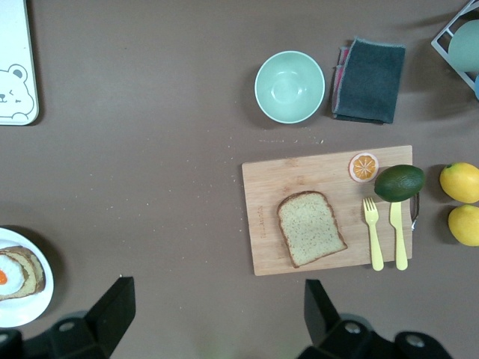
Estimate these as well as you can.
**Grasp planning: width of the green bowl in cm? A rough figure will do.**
About 12 cm.

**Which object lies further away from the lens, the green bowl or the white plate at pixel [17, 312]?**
The white plate, by depth.

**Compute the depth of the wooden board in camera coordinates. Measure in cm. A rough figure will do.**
The wooden board sits about 57 cm away.

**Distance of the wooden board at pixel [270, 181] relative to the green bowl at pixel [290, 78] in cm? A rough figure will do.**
The distance is about 19 cm.

